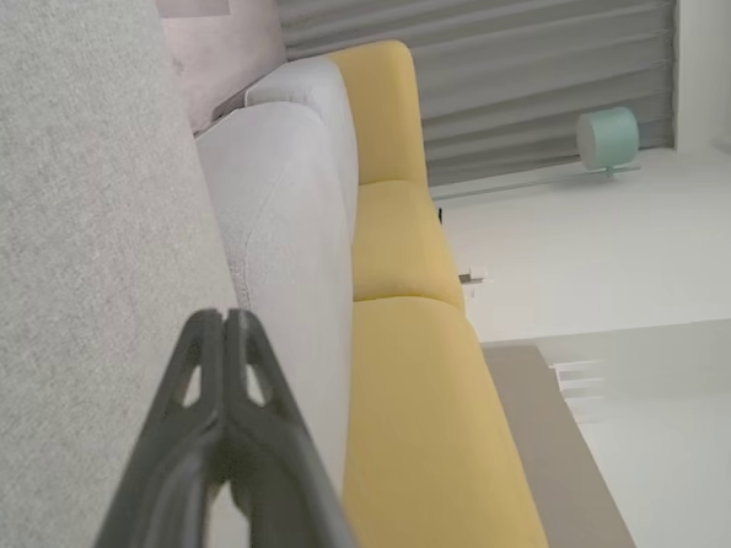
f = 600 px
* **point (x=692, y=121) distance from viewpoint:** 3.65 m.
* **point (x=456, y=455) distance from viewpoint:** 1.16 m.
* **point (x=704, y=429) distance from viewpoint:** 2.02 m.
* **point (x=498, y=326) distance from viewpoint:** 2.18 m.
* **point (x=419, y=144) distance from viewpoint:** 2.90 m.
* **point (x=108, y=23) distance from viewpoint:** 0.27 m.
